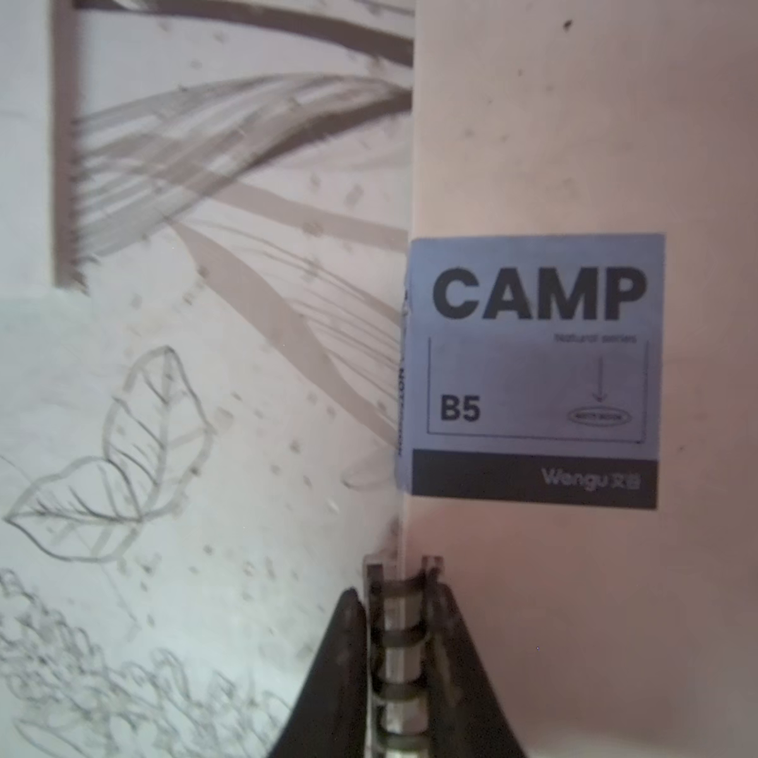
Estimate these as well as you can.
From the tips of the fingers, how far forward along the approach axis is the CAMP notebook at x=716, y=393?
1.9 cm
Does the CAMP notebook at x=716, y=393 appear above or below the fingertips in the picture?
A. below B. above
B. above
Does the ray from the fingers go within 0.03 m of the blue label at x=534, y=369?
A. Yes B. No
B. No
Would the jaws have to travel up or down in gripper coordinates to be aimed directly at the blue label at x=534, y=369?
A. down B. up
B. up
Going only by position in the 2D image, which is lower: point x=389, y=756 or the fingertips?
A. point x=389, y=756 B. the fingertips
A. point x=389, y=756
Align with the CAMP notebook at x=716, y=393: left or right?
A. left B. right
B. right
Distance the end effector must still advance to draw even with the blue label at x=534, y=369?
2.3 cm
